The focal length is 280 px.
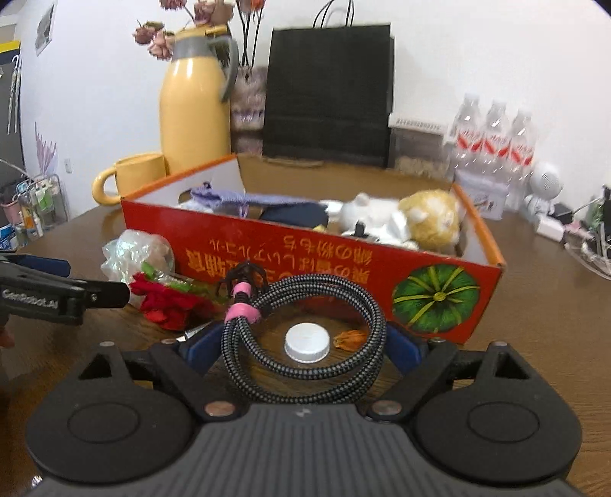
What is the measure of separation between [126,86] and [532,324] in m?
1.23

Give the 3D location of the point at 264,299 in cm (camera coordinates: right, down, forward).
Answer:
(-2.2, 2.3, 15.1)

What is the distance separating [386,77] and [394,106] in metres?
0.13

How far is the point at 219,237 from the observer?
8.17 inches

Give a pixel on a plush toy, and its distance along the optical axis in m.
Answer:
(412, 222), 0.236 m

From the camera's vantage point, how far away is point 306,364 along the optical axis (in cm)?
17.2

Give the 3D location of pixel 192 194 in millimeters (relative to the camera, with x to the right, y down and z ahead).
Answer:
(-132, -72, 313)

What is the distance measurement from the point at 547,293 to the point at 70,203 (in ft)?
6.54

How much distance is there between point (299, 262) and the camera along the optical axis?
19.4cm

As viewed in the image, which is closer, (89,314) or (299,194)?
(89,314)

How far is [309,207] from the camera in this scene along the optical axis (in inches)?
12.31

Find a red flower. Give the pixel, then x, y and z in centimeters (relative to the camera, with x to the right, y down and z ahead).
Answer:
(168,305), at (-9.1, 3.3, 17.2)

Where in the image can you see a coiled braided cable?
(375, 325)

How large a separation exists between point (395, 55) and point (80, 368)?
2.216 feet

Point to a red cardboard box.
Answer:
(290, 248)

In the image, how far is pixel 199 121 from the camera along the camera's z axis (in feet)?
1.43

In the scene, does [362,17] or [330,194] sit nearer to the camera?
[330,194]

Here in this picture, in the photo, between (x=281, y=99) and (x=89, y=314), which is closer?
(x=89, y=314)

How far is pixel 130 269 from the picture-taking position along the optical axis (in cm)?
18.9

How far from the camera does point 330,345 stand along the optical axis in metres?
0.19

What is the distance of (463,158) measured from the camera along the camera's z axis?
1.587 feet

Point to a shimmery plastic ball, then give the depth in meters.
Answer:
[134, 248], 0.193 meters
